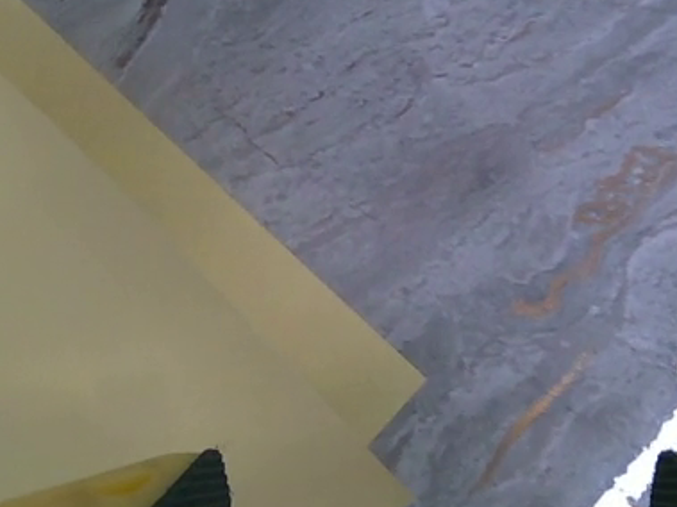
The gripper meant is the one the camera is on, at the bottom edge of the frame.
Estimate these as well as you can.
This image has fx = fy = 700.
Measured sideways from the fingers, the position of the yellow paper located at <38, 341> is 9 centimeters to the left.
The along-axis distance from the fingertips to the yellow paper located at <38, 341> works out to 6 centimeters.
